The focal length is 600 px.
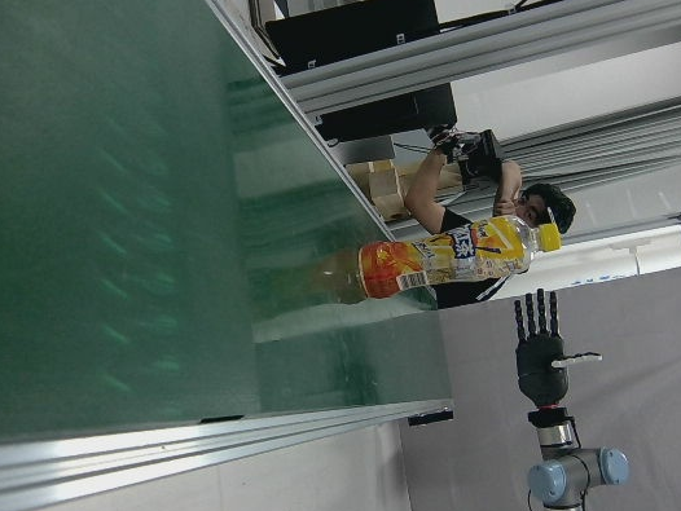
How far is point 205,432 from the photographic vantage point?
0.263m

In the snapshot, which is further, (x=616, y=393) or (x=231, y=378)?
(x=616, y=393)

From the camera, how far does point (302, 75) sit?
28.22 inches

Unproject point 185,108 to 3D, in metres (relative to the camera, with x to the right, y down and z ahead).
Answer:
(-0.078, -0.074, 0.303)

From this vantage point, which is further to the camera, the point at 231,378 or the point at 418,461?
the point at 418,461

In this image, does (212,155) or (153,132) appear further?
(212,155)

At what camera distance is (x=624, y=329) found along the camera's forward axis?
167.9 cm

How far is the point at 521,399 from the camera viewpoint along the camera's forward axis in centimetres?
168.4

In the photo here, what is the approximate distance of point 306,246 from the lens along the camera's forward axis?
0.477 meters

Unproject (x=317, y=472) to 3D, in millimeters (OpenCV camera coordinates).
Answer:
(-38, 368, 1002)

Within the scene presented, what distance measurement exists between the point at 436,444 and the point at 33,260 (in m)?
1.673

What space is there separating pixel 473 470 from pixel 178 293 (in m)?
1.591

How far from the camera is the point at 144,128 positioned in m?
0.258

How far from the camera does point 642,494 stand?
1.553 metres

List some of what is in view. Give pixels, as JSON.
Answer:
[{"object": "bottle", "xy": [448, 260]}]

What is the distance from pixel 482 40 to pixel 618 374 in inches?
50.01

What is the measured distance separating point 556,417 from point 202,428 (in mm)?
1222

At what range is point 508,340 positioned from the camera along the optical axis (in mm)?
1741
